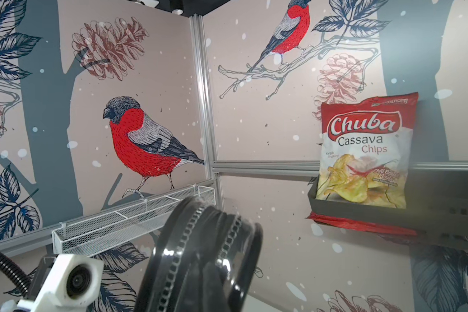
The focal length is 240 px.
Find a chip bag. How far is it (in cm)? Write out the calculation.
Location: (367, 130)
Endpoints: (358, 203), (369, 98)
Size in the image = √((369 − 358)² + (203 − 98)²) = 106 px
Physical size ≈ 22.1 cm
Depth = focal length × physical size ÷ size in the image = 240 × 22.1 ÷ 106 = 50.0 cm
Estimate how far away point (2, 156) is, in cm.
51.5
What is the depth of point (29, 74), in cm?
55.4
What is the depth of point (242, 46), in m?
0.79
